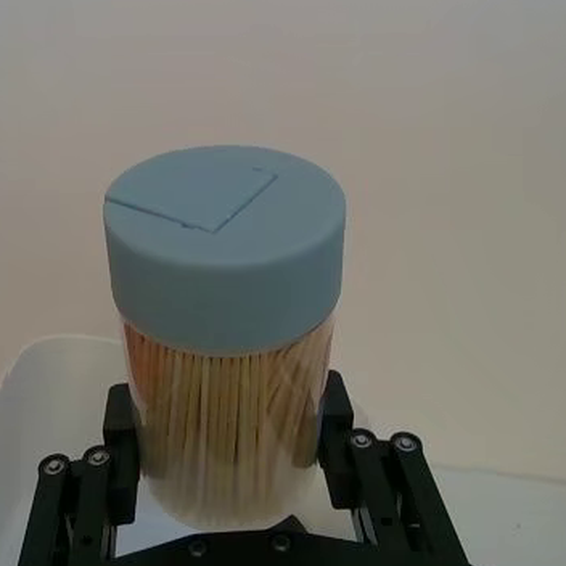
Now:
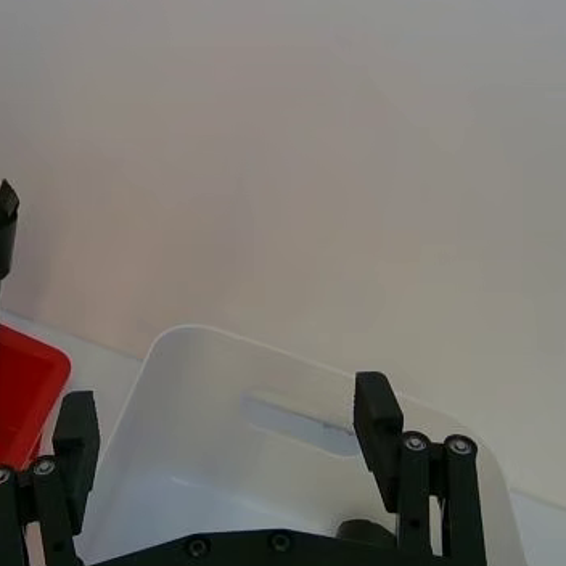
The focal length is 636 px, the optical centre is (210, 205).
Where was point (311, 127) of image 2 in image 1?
[145, 135]
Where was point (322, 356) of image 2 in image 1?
hidden
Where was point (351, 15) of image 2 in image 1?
[161, 25]
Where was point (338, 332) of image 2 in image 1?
hidden
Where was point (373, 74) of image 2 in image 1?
[191, 77]
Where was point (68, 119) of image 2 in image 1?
out of view
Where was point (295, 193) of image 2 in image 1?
hidden
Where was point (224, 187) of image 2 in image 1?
[74, 205]
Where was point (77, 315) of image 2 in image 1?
out of view
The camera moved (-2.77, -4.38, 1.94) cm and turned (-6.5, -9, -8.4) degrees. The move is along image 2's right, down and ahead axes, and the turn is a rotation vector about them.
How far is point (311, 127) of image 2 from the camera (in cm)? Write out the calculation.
Same point in image 1: (145, 135)
Lens distortion: small
Without the rotation = (145, 135) rotated by (6.5, 9, 8.4) degrees = (261, 60)
Shift in y = 60 - 127 = -67 px
Pixels from centre = 60 - 205 = -145 px
Depth = (focal length * move down - pixels from centre * move ahead) / shift = (636 * (-4.38) - (-145) * 1.94) / (-67) = (-2785.68 - (-281.3)) / (-67) = -2504.38 / (-67) = 37.4 cm
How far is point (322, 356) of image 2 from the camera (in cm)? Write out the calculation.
Same point in image 1: hidden, so can't triangulate
Depth ≈ 44.9 cm
